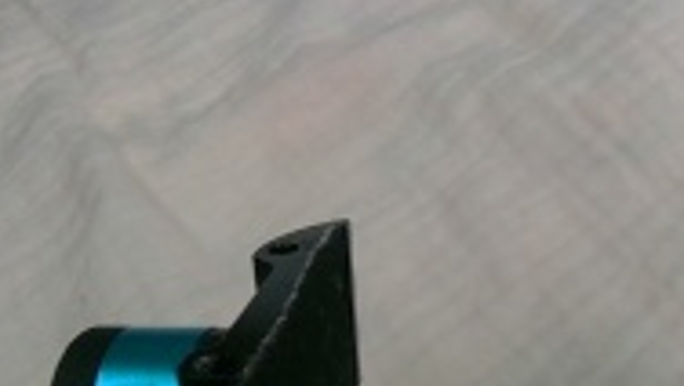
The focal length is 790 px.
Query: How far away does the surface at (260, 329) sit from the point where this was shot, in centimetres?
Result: Approximately 7.8 cm
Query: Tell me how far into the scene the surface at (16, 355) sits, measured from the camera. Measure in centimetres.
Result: Approximately 19.9 cm
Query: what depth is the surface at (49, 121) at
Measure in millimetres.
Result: Approximately 249 mm
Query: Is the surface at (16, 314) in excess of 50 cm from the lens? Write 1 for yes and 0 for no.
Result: 0
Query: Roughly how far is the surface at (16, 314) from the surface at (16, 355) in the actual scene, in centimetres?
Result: Approximately 1.2 cm
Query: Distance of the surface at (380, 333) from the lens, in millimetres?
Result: Approximately 171 mm
